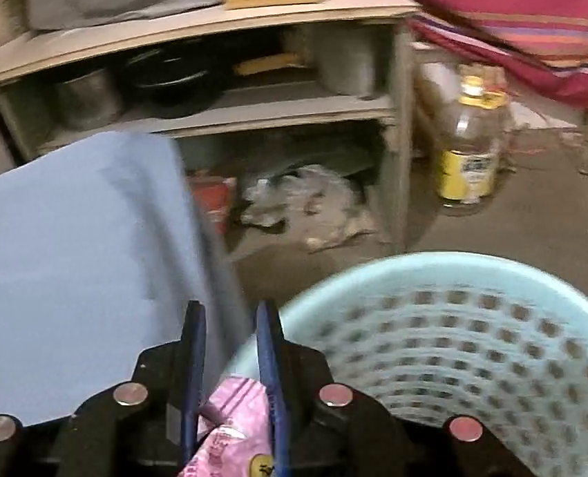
Question: Give the depth of point x=452, y=81 relative to the camera.
[A] 42.9 inches
[B] 28.3 inches
Answer: A

Question: checking depth order, point x=405, y=293 or point x=189, y=380 nearer the camera?
[A] point x=405, y=293
[B] point x=189, y=380
Answer: B

Question: Find the depth of point x=481, y=391.
[A] 7.1 inches
[B] 12.4 inches
Answer: B

Question: distance point x=189, y=380 and point x=452, y=81
[A] 27.2 inches
[B] 47.4 inches
Answer: B

Question: Find the depth of point x=577, y=60.
[A] 68.6 inches
[B] 121.5 inches
[C] 38.8 inches
[D] 21.9 inches
Answer: C

Question: Which sits further from the lens, point x=1, y=315 or point x=506, y=225?
[A] point x=1, y=315
[B] point x=506, y=225
Answer: B

